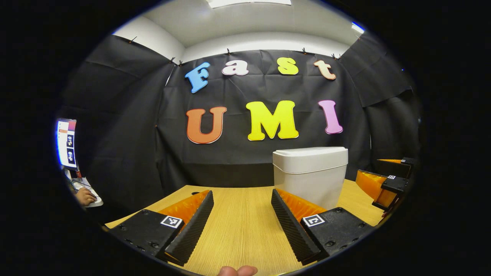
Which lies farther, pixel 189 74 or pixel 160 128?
pixel 189 74

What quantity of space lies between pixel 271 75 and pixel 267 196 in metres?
0.951

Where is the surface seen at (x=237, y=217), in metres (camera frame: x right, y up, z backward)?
(-0.022, -0.330, -0.376)

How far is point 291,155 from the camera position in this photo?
0.809 feet

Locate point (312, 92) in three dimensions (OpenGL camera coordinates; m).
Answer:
(0.526, 0.414, -0.771)

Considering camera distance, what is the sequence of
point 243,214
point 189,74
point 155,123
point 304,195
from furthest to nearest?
point 189,74 > point 155,123 > point 243,214 > point 304,195

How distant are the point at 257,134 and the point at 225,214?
56.4cm

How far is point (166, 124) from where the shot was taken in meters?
0.758

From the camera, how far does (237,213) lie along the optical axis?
40.6 centimetres

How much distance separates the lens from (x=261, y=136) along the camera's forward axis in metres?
0.783

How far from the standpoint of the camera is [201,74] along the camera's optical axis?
0.854 m

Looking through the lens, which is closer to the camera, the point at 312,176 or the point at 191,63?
the point at 312,176

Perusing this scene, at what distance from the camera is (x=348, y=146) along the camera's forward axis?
67.7cm

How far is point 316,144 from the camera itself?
2.366 ft

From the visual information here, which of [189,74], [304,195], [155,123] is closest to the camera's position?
[304,195]

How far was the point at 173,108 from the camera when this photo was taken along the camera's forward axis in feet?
2.604

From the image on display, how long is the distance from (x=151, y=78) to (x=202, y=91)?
0.473 meters

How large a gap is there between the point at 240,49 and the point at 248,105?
0.745 meters

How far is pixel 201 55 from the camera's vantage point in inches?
34.65

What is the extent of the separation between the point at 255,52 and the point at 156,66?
89.7cm

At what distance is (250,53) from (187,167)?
1.208 meters

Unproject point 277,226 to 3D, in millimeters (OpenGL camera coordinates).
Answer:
(111, -326, -302)
